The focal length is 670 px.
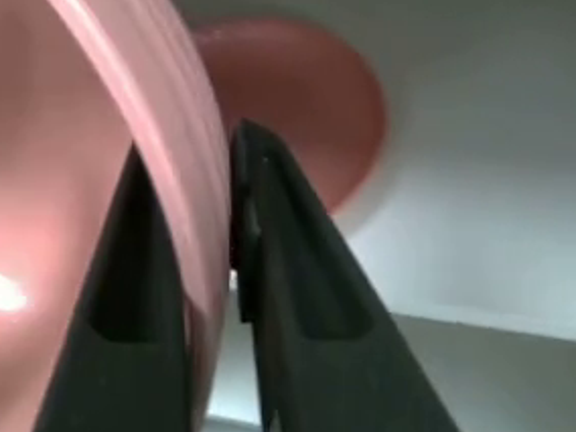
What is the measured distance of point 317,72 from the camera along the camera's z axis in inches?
14.48

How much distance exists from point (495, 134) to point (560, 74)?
1.89 inches

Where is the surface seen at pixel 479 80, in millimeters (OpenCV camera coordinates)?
(98, -71, 365)

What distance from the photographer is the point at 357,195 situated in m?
0.344

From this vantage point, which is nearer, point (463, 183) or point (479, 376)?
point (463, 183)

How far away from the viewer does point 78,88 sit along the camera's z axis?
13.8 cm

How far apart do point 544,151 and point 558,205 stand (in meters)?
0.029

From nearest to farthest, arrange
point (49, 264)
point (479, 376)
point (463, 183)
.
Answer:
point (49, 264) → point (463, 183) → point (479, 376)

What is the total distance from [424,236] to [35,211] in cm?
21.8

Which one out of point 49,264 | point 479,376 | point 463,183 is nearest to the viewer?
point 49,264

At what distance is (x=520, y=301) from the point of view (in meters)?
0.315

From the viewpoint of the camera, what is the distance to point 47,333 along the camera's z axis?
0.152 m

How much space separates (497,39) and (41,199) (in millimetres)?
294

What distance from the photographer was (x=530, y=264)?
0.320m

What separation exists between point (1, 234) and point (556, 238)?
9.94 inches

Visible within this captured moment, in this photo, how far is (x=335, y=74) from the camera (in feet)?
1.199

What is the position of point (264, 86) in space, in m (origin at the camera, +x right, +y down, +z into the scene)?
(-0.013, -0.072, 0.369)

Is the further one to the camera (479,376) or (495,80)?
(479,376)

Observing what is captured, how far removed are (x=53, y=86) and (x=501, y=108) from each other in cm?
26.9

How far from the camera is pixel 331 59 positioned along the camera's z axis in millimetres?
369

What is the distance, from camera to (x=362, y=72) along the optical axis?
0.363 meters

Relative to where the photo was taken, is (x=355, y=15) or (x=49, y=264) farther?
(x=355, y=15)

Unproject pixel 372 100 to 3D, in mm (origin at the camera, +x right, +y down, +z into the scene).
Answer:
(42, -60, 354)
